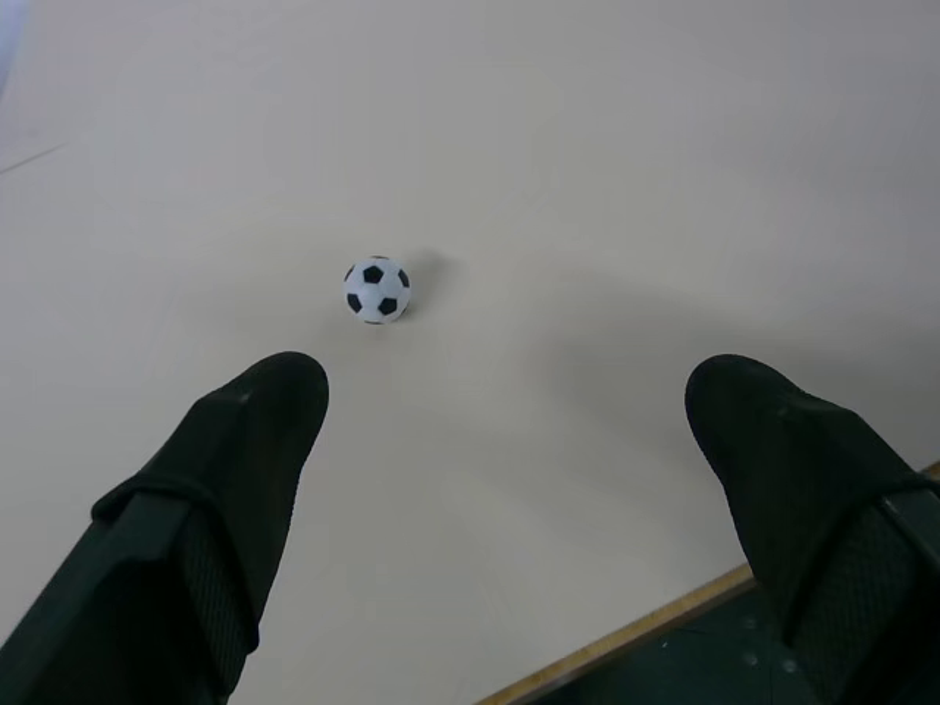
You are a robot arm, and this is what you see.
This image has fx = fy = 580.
**Quick check: width of the ball @ (378, 290)?
a. 2 centimetres
b. 4 centimetres**
a

